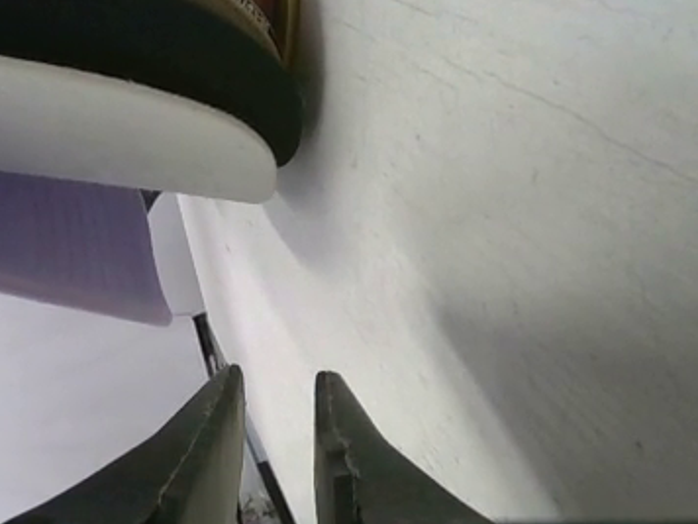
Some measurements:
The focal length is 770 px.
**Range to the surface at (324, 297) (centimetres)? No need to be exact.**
The surface at (324, 297) sits about 25 cm away.

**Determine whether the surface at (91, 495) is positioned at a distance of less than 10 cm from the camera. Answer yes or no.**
Yes.

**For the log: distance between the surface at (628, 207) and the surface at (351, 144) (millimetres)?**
95 mm

